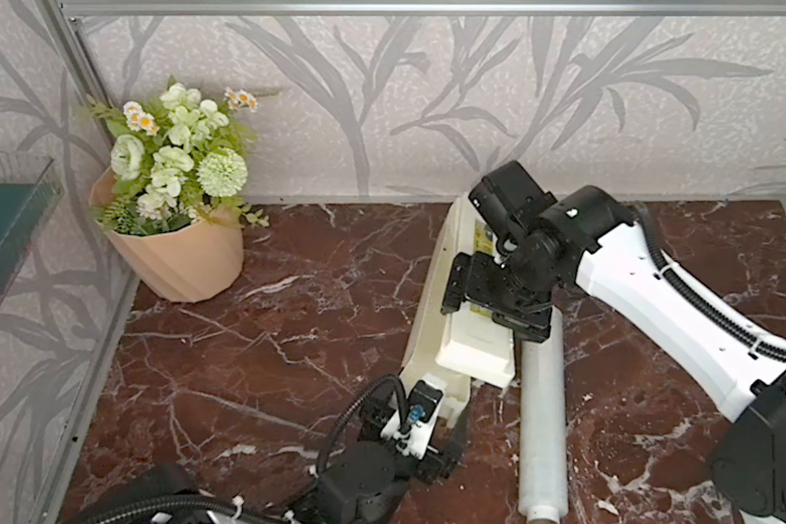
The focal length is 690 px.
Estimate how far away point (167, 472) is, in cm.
50.9
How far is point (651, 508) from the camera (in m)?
0.886
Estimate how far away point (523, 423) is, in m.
0.924
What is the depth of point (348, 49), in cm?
104.6
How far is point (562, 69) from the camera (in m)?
1.078
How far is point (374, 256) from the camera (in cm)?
115.3
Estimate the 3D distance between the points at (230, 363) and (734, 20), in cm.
90.2
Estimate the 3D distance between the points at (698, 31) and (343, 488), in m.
0.825
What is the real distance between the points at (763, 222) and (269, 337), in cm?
86.2
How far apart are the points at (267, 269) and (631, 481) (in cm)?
64.9
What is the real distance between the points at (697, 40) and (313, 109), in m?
0.609
